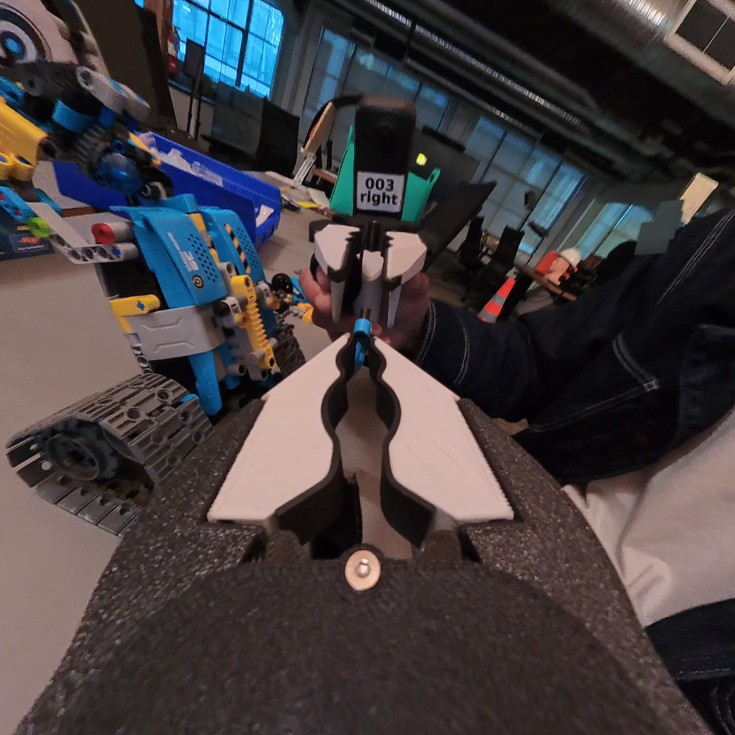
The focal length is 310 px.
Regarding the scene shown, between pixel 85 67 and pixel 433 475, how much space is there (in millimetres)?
201

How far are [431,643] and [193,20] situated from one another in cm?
760.2

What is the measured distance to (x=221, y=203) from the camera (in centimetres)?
47.1

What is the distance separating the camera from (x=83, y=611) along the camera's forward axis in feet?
0.462

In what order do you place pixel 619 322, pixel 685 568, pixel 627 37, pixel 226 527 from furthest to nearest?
pixel 627 37 > pixel 619 322 > pixel 685 568 > pixel 226 527

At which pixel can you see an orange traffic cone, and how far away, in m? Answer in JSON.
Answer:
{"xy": [496, 301], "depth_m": 1.995}

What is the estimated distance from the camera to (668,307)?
0.313 m

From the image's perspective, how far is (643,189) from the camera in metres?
4.940

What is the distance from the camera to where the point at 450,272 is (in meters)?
4.962

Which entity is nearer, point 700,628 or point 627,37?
point 700,628

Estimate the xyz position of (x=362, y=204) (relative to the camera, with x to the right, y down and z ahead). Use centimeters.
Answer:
(-0.5, -14.3, 27.5)

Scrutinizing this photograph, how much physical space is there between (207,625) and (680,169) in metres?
6.617

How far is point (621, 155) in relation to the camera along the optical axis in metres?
4.603

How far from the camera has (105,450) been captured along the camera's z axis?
0.543 feet

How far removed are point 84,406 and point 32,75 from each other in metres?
0.135

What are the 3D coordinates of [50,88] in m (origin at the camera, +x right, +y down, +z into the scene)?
(-0.132, -0.116, 0.130)

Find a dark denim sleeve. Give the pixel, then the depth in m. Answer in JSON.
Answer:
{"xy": [559, 337], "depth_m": 0.411}

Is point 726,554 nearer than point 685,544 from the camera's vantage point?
Yes

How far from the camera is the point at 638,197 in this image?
4.999 metres

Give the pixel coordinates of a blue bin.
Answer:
[220,184]
